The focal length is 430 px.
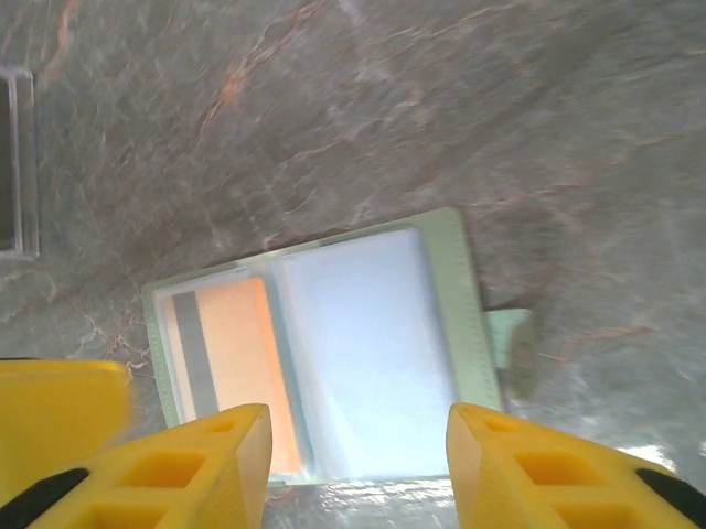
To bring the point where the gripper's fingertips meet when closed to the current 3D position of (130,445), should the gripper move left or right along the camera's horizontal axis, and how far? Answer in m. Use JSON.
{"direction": "left", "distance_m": 0.038}

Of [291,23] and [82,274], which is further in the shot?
[82,274]

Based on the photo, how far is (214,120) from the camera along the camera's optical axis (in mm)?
199

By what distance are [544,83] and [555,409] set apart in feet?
0.388

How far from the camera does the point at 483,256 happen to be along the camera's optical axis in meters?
0.163

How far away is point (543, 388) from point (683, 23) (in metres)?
0.130

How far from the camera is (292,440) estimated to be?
0.610 ft

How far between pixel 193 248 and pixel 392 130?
0.109m

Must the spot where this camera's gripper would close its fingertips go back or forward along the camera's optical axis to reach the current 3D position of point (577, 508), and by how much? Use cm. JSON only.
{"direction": "back", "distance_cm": 3.6}

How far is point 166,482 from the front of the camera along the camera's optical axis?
0.072 m

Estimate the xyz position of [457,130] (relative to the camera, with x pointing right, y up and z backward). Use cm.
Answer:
(3.8, 5.0, -16.3)

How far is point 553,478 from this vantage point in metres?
0.071

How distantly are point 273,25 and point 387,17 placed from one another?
0.052m

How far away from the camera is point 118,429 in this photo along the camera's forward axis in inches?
4.22

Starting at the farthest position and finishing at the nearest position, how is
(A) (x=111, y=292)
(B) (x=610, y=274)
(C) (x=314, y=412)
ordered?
(A) (x=111, y=292), (C) (x=314, y=412), (B) (x=610, y=274)

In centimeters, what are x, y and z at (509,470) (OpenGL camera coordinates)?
(2.2, -3.1, -6.3)

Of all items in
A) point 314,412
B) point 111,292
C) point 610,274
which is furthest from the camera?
point 111,292

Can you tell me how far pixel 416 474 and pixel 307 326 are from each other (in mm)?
73

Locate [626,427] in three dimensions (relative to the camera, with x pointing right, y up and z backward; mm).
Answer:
(94, -58, -150)

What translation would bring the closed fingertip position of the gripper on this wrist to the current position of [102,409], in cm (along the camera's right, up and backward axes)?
(-6.3, -0.1, -1.1)

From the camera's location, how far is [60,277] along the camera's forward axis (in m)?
0.239

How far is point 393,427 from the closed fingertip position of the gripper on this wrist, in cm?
8.4

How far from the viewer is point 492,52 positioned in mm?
158

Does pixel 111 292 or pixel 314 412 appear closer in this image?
pixel 314 412

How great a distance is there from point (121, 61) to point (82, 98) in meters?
0.032

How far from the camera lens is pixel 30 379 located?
0.297 ft

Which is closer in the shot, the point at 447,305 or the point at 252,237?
the point at 447,305
